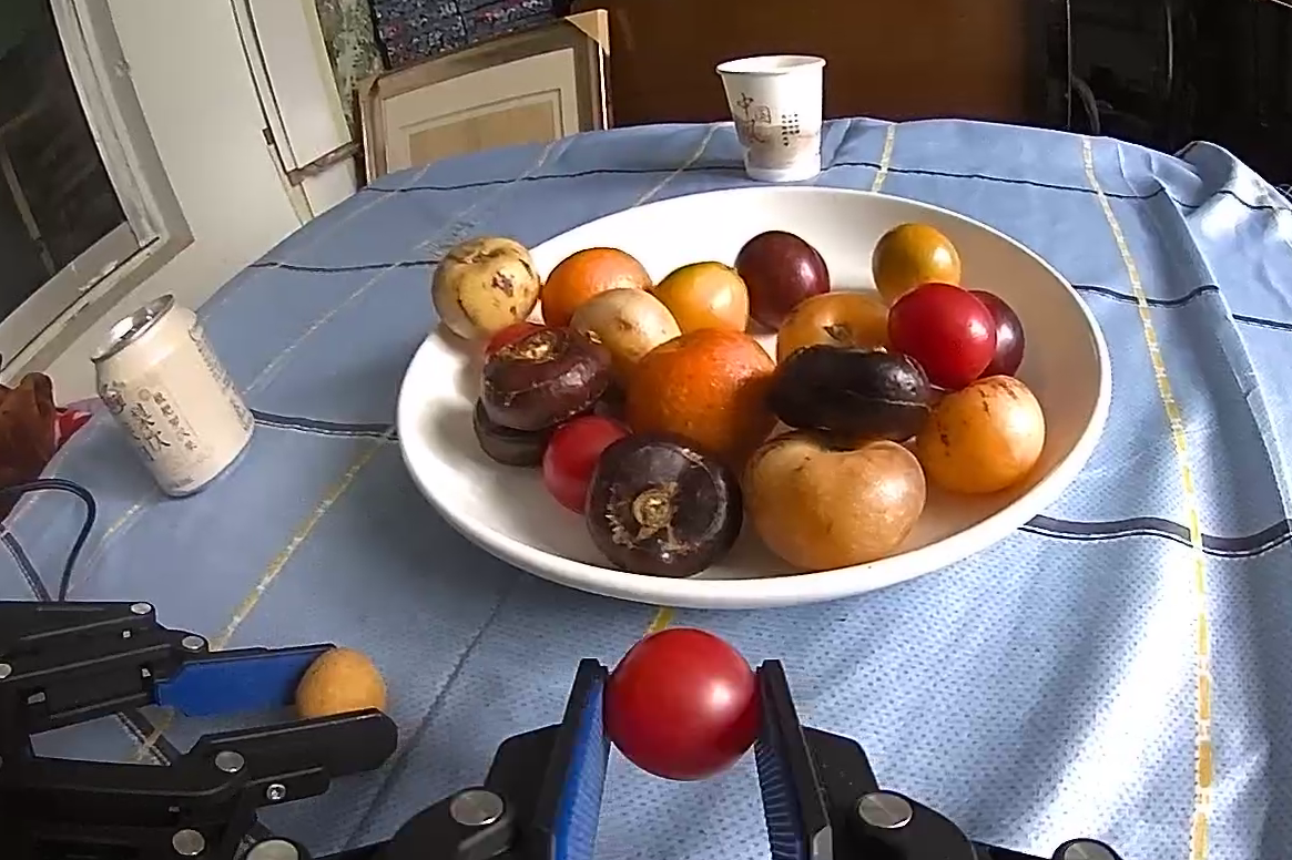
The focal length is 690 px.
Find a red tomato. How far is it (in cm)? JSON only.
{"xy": [681, 710], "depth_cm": 11.0}
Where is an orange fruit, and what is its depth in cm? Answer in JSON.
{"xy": [700, 386], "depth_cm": 19.1}
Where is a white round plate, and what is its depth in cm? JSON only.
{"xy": [854, 225], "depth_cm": 30.8}
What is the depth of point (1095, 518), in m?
0.190
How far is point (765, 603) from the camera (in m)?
0.149
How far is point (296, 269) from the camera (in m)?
0.488
